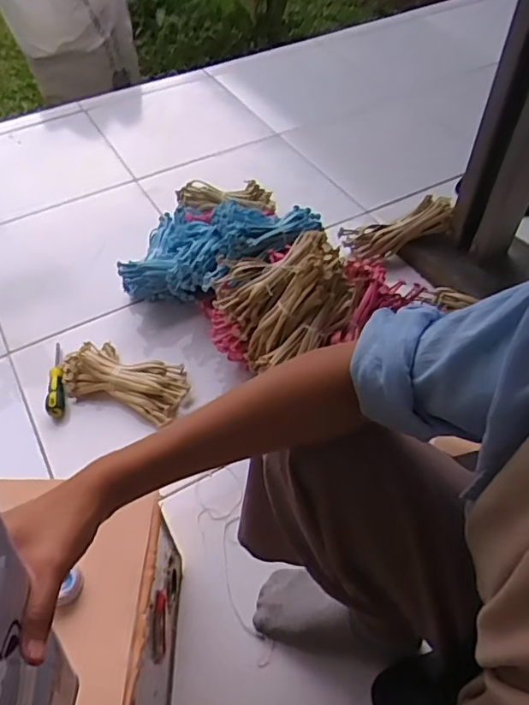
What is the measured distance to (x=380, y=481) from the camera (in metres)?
0.430

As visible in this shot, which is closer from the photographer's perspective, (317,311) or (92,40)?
(317,311)

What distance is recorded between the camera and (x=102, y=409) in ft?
3.038

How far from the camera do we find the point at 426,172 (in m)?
1.621

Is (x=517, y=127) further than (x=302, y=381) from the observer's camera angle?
Yes

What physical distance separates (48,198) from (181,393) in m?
0.965

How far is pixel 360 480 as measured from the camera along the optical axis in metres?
0.431

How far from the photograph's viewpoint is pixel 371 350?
375mm

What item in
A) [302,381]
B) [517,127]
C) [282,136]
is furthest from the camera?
[282,136]

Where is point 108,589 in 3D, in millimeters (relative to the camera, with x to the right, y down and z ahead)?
(-142, 216, 506)

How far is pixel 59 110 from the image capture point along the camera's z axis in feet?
4.780

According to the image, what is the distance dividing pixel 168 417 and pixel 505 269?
67.2 cm

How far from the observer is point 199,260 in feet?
3.042

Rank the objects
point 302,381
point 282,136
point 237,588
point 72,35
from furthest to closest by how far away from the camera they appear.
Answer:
point 72,35
point 282,136
point 237,588
point 302,381

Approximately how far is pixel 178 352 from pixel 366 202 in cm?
87.8

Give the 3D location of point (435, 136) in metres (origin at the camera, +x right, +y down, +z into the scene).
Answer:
(0.471, -0.596, 1.535)

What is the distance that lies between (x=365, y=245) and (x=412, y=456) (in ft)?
2.308

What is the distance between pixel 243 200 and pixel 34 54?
917 mm

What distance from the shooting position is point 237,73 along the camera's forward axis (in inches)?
63.77

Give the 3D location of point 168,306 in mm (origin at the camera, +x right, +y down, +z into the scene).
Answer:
(-180, -86, 1041)

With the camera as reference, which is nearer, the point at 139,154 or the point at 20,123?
the point at 20,123

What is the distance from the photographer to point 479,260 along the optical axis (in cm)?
101.7

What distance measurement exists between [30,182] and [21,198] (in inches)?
2.47
